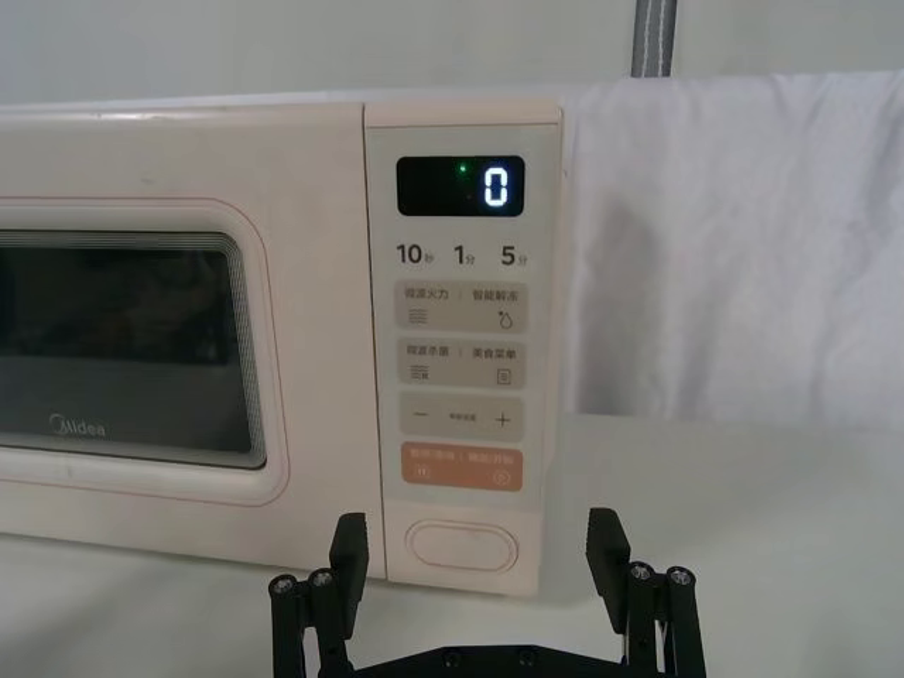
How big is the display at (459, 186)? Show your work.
Physical size ≈ 5.2 cm
Opposite edges: (397, 186), (523, 186)
Size in the image = 523 − 397 = 126 px
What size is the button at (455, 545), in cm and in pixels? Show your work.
Physical size ≈ 5.8 cm
Opposite edges: (405, 541), (518, 550)
Size in the image = √((518 − 405)² + (550 − 541)²) = 113 px
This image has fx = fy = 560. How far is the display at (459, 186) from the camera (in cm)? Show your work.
Distance = focal length × physical size / size in the image = 560 × 5.2 / 126 = 23.1 cm
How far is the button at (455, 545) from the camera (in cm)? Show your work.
Distance = focal length × physical size / size in the image = 560 × 5.8 / 113 = 28.7 cm
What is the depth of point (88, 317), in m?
0.285
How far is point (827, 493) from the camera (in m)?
0.401
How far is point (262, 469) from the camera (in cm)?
29.4
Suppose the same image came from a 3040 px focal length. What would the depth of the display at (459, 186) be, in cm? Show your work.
Distance = focal length × physical size / size in the image = 3040 × 5.2 / 126 = 125.5 cm
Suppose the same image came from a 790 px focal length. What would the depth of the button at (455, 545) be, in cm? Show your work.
Distance = focal length × physical size / size in the image = 790 × 5.8 / 113 = 40.5 cm
